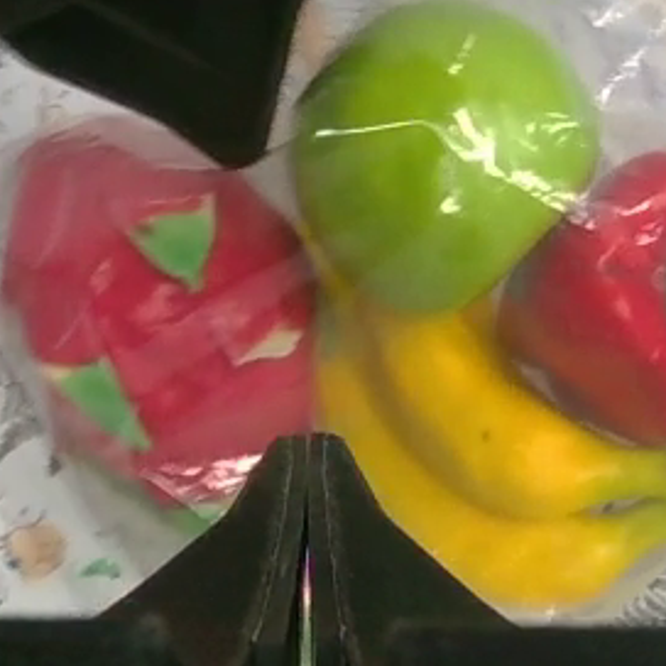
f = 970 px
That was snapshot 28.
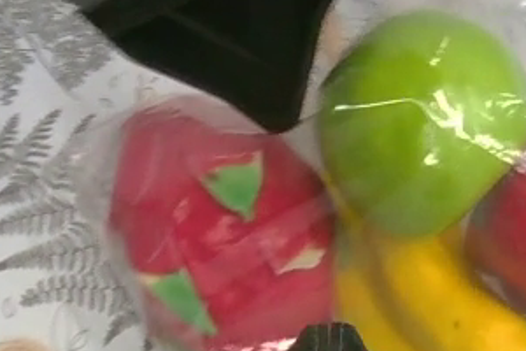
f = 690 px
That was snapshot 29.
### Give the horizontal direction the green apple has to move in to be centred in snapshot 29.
left

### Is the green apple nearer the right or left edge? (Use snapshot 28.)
right

